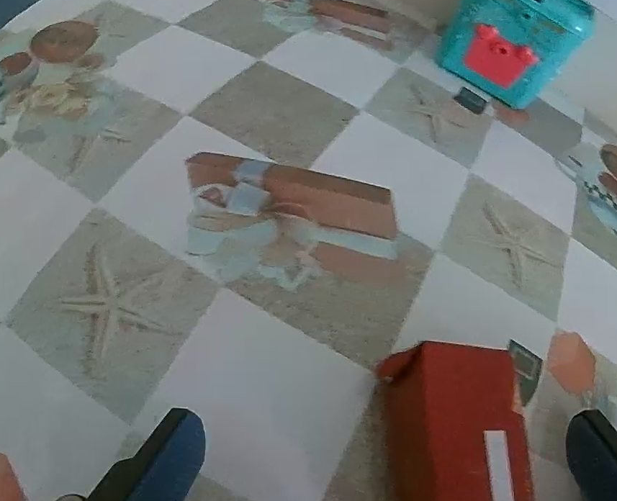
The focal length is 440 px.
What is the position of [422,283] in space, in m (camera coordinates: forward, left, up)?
(0.179, -0.047, -0.014)

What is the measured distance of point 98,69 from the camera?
212 mm

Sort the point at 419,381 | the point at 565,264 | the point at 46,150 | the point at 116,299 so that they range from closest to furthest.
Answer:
the point at 419,381 → the point at 116,299 → the point at 46,150 → the point at 565,264

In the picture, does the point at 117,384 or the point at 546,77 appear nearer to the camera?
the point at 117,384

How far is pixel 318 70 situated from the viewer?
240mm

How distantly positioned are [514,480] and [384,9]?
0.315m

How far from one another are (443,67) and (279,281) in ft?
0.648

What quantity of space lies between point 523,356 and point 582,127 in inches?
8.29

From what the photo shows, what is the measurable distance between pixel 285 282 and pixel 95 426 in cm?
8.9

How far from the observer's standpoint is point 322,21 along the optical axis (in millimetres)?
271

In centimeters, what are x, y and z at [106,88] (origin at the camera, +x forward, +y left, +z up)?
(20.6, 10.9, 8.6)

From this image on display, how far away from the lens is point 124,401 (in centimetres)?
13.6

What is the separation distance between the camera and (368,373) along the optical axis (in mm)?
156

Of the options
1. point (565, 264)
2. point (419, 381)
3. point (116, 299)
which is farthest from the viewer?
point (565, 264)

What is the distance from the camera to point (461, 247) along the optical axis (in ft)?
0.634

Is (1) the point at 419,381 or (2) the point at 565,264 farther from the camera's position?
(2) the point at 565,264

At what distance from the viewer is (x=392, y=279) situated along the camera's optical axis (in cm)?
17.8

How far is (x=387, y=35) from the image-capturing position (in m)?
0.279

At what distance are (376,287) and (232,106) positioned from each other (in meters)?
0.116

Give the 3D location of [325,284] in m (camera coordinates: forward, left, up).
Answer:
(0.171, -0.006, -0.013)

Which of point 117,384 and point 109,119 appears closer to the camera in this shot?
point 117,384

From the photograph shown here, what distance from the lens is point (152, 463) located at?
8.2cm

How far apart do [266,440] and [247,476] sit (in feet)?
0.047
